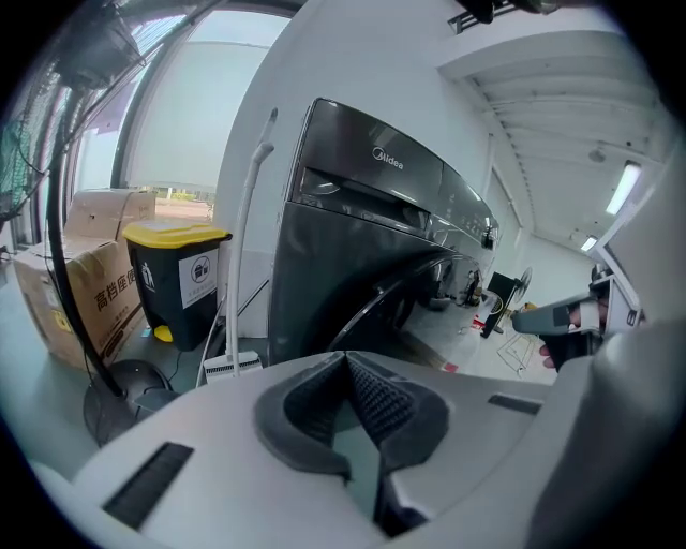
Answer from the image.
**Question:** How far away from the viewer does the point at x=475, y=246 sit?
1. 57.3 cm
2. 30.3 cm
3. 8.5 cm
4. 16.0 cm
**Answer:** 2

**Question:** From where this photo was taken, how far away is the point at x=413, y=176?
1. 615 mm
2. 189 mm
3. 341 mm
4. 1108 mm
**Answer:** 2

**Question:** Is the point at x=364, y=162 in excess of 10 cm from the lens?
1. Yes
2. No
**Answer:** 1

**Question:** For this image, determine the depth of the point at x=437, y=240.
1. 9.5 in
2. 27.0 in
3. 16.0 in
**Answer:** 1

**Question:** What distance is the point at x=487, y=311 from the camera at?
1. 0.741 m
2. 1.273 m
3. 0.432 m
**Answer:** 2

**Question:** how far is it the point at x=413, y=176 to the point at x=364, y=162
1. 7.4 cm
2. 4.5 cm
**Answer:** 1

